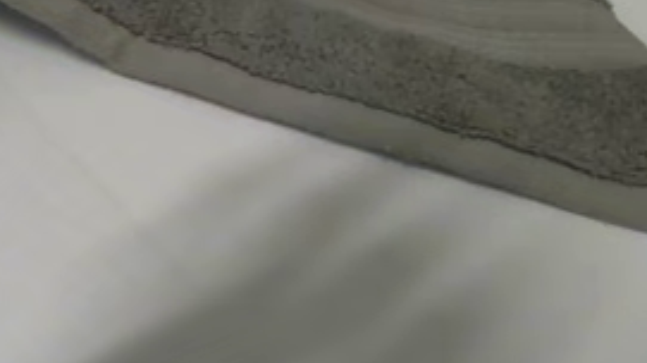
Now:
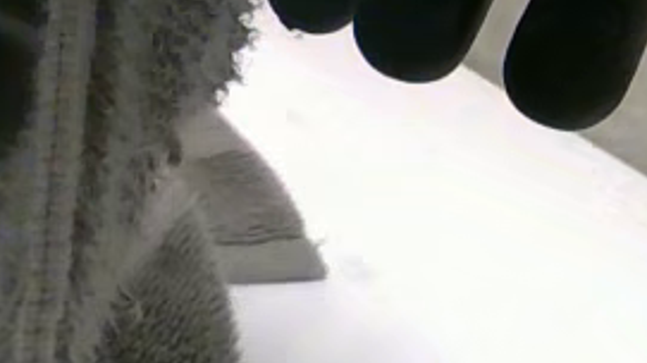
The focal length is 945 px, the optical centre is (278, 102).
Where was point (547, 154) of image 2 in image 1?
out of view
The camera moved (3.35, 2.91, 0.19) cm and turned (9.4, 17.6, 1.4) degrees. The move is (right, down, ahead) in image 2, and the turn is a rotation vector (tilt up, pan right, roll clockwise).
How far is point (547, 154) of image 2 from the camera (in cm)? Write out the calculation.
Match in image 1: out of view, so can't triangulate
Depth ~ 59.0 cm
